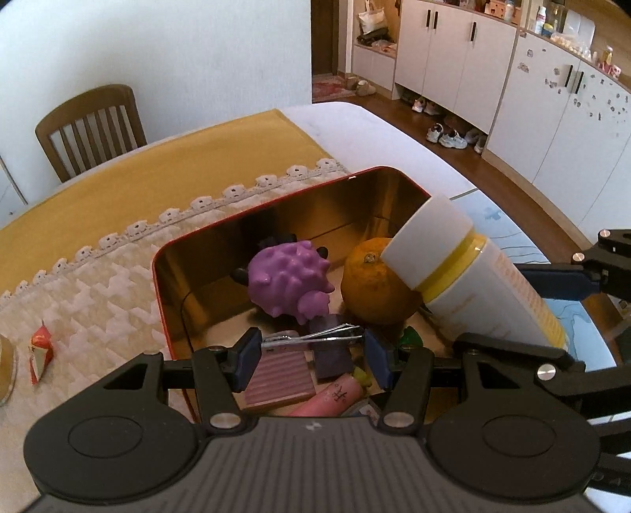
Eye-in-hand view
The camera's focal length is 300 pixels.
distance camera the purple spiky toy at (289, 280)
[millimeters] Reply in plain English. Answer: Along the camera's viewing axis, the purple spiky toy at (289, 280) is 162 mm out.
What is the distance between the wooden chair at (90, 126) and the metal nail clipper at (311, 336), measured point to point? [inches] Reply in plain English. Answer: The Euclidean distance from the wooden chair at (90, 126) to the metal nail clipper at (311, 336) measures 41.4 in.
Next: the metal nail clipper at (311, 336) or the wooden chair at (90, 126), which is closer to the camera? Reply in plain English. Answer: Between the metal nail clipper at (311, 336) and the wooden chair at (90, 126), the lens is nearest to the metal nail clipper.
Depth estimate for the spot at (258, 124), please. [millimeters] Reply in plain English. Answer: Measured from the camera, the spot at (258, 124) is 373 mm away.
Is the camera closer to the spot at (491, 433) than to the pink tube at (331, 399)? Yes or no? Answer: yes
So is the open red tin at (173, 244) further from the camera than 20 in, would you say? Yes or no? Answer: no
